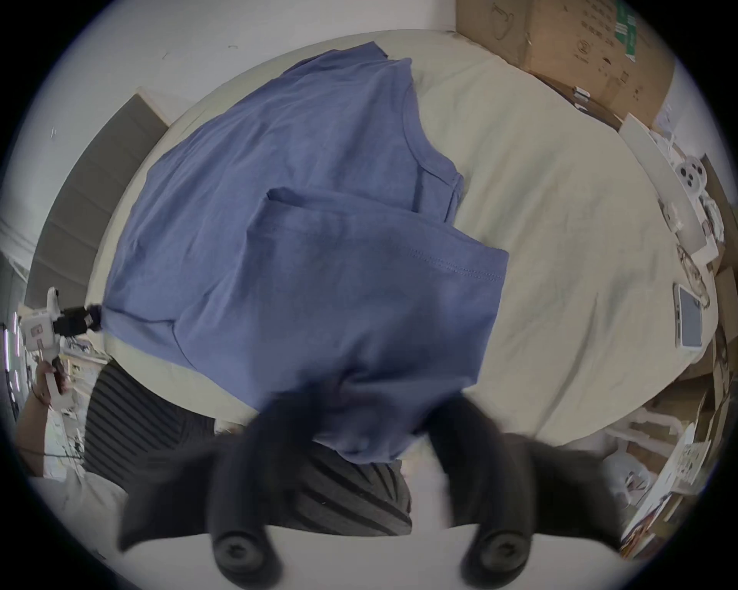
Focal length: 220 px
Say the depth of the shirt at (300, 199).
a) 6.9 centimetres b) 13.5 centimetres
b
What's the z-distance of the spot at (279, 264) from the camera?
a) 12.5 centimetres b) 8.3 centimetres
a
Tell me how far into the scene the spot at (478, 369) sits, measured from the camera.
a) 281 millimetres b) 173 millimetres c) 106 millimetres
c
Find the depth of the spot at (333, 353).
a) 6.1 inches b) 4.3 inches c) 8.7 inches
b
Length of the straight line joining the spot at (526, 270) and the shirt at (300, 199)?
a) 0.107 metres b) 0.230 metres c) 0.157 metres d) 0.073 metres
c
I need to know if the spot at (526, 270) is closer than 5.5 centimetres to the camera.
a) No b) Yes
a
